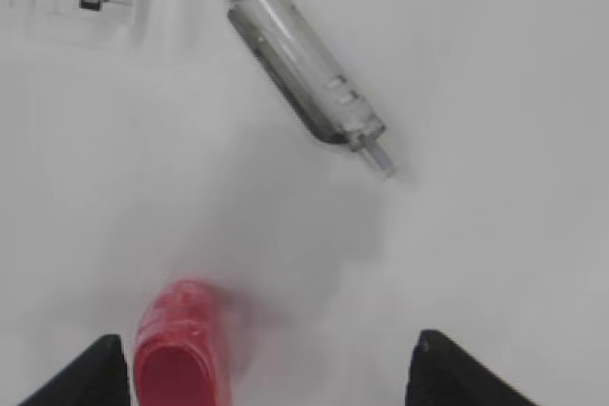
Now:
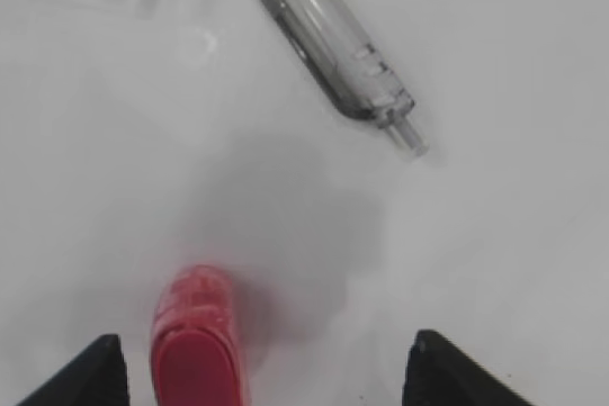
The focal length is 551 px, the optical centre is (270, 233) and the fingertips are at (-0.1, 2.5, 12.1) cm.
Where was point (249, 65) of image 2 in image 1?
[230, 94]
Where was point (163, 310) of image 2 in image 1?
[146, 324]
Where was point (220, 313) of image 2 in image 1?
[199, 326]
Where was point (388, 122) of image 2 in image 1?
[360, 145]
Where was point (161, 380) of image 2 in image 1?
[142, 389]
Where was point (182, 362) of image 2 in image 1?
[161, 372]
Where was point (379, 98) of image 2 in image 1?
[351, 124]
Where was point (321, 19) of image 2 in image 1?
[296, 53]
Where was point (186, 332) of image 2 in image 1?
[164, 345]
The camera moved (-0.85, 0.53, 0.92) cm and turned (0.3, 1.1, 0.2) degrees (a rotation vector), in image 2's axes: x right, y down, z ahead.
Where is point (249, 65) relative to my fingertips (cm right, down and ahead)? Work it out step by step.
In image 1: (230, 94)
Lens distortion: small
With the camera's turn undone = (230, 94) rotated by (-0.3, -1.1, -0.2) degrees = (219, 97)
Shift in y = 97 - 65 = 32 px
Pixels from centre = 97 - 233 = -136 px
Depth = (focal length * move down - pixels from centre * move ahead) / shift = (551 * 0.53 - (-136) * 0.92) / 32 = (292.03 - (-125.12)) / 32 = 417.15 / 32 = 13.0 cm
Right of the camera = (x - centre x) * depth / focal length = (249 - 270) * 13.0 / 551 = -0.5 cm
Down from the camera = (y - centre y) * depth / focal length = (65 - 233) * 13.0 / 551 = -4.0 cm
Offset = (right, down, depth) - fingertips = (-0.5, -4.0, 13.0) - (-0.1, 2.5, 12.1) = (-0.4, -6.5, 0.9) cm
Would closing now pinch that exact spot? no
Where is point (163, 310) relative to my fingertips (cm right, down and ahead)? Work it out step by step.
In image 1: (146, 324)
Lens distortion: small
With the camera's turn undone = (146, 324) rotated by (-0.3, -1.1, -0.2) degrees = (135, 328)
Shift in x = 135 - 163 = -28 px
Pixels from centre = 135 - 270 = -135 px
Depth = (focal length * move right - pixels from centre * move ahead) / shift = (551 * (-0.85) - (-135) * 0.92) / (-28) = (-468.35 - (-124.2)) / (-28) = -344.15 / (-28) = 12.3 cm
Right of the camera = (x - centre x) * depth / focal length = (163 - 270) * 12.3 / 551 = -2.4 cm
Down from the camera = (y - centre y) * depth / focal length = (310 - 233) * 12.3 / 551 = 1.7 cm
Offset = (right, down, depth) - fingertips = (-2.4, 1.7, 12.3) - (-0.1, 2.5, 12.1) = (-2.3, -0.8, 0.2) cm
Would closing now pinch that exact spot? maybe
